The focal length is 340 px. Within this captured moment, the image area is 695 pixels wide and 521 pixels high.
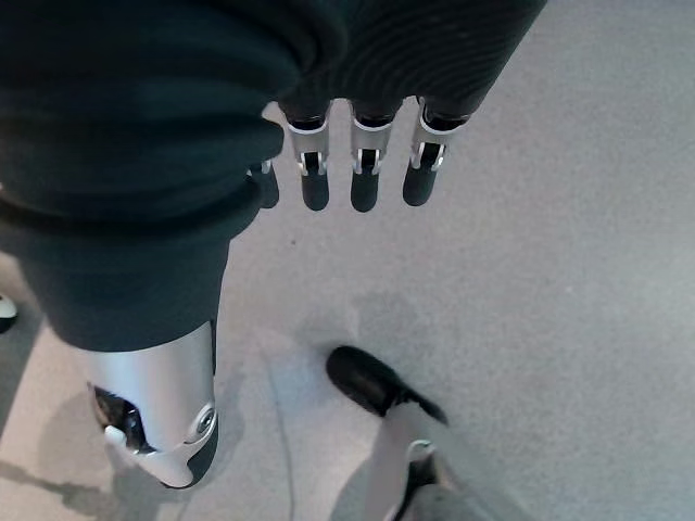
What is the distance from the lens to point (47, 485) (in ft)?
1.707

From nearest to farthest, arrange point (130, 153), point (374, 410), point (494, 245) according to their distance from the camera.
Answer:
point (130, 153), point (374, 410), point (494, 245)

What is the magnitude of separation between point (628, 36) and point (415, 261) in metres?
0.561

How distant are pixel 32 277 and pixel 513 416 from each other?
0.563 metres

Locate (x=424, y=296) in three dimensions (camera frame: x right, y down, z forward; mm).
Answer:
(147, 30, 536)

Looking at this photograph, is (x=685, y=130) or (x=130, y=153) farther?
(x=685, y=130)

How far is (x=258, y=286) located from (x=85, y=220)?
19.64 inches

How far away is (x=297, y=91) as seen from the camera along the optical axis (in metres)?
0.096

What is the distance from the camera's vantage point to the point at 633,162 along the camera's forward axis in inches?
21.54

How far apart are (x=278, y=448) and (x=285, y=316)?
196 mm

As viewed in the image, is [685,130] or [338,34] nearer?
[338,34]

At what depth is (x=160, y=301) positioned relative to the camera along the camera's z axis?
0.087 m

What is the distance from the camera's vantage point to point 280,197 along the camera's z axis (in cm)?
58.5

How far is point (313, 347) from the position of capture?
535 mm

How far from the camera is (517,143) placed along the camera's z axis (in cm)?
56.9

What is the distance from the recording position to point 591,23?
602 millimetres

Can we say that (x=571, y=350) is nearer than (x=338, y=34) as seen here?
No

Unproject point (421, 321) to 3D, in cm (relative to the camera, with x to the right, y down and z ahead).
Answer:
(14.2, 6.9, 52.9)

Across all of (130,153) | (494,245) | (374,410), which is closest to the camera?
(130,153)

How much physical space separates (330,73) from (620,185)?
656 mm

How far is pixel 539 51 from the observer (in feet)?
1.961

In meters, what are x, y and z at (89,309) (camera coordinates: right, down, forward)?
(-0.057, 0.008, 0.082)

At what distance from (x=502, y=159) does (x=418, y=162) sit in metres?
0.486
